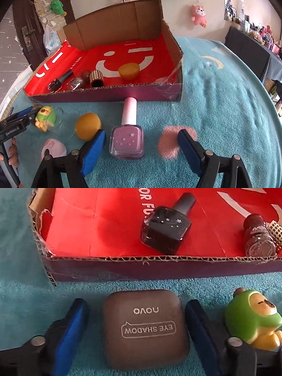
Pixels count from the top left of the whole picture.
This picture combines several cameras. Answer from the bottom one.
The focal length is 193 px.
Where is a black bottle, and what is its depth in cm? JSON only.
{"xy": [166, 229], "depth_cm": 14.4}
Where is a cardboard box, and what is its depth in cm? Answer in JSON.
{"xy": [199, 259], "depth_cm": 10.3}
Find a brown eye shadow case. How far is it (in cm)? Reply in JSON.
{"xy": [147, 331], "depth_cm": 9.7}
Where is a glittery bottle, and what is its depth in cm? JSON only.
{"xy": [260, 239], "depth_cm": 14.6}
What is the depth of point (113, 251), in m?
0.143
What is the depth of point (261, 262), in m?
0.112
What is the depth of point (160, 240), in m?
0.146
